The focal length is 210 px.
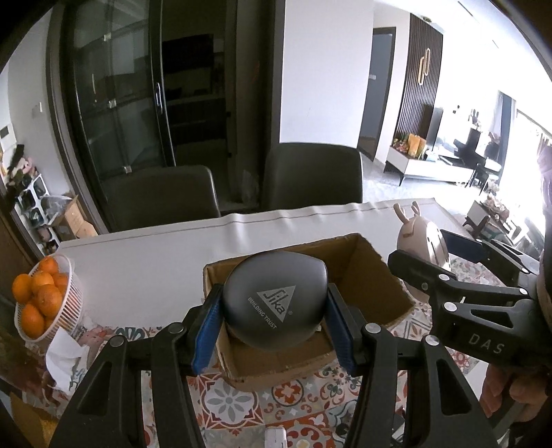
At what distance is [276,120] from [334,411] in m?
1.36

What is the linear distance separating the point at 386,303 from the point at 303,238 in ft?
0.93

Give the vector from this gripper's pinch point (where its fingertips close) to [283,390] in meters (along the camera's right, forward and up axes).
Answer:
(0.015, 0.137, -0.211)

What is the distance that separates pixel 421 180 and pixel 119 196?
323.3 cm

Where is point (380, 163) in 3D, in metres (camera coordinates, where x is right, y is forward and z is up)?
(1.512, 2.614, 1.009)

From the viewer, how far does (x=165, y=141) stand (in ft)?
3.87

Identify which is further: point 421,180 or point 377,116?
point 377,116

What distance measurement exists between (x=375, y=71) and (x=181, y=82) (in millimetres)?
3063

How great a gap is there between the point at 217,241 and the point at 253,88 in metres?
1.21

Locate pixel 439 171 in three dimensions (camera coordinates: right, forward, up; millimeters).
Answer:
(2317, 2199, 881)

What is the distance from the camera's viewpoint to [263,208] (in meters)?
0.81

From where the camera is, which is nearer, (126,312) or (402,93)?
(126,312)

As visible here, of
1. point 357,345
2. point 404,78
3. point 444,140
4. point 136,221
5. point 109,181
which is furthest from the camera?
point 444,140

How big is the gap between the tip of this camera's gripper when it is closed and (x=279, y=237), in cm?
38.8

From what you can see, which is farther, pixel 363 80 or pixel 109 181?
pixel 109 181

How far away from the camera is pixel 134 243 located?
48.2 cm

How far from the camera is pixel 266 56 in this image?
3.167 ft

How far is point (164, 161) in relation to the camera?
127.8 centimetres

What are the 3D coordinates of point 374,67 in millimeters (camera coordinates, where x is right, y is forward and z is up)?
(1698, 2445, 2818)

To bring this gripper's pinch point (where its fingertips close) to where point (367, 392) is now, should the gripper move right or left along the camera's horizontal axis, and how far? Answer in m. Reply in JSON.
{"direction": "right", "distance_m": 0.027}

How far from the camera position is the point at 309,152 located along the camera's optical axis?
0.71 meters

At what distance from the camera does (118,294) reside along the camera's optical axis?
0.37m

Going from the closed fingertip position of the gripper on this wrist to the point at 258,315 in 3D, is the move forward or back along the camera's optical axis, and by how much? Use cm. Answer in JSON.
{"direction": "back", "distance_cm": 3.5}

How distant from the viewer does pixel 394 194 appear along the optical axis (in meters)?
2.12

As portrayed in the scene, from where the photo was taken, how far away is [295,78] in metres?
1.00

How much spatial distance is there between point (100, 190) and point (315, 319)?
1836 millimetres

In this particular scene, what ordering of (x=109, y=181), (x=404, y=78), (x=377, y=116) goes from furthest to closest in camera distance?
1. (x=377, y=116)
2. (x=404, y=78)
3. (x=109, y=181)
